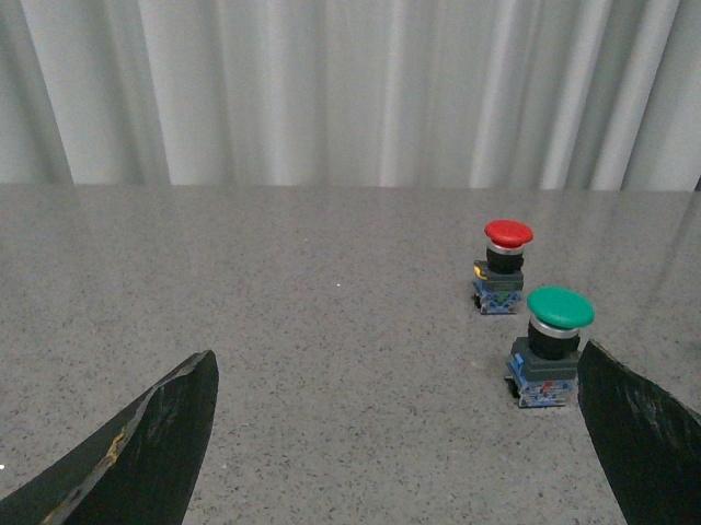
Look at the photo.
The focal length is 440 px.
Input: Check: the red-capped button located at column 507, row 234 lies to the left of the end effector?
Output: No
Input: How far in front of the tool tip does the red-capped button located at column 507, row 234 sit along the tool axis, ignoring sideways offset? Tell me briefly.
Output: Close to 239 mm.
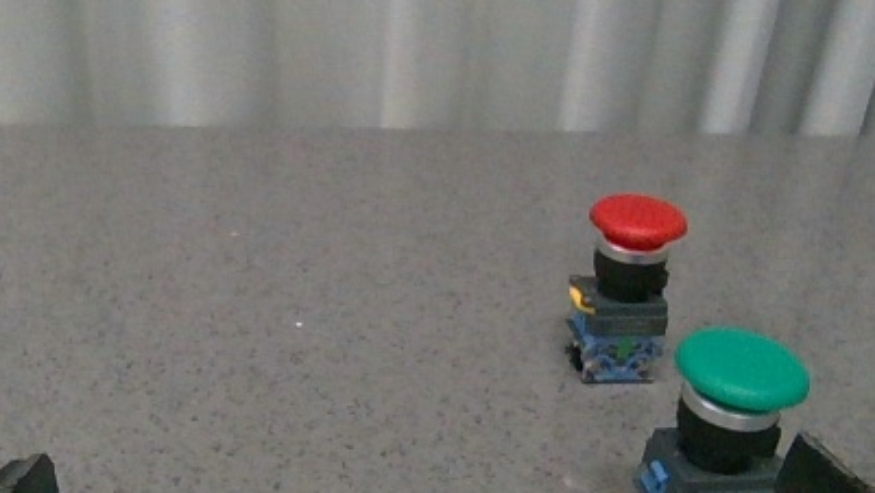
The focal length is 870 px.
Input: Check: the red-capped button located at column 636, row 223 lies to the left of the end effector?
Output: No
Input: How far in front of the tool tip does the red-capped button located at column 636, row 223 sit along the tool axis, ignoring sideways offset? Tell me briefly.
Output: Close to 239 mm.
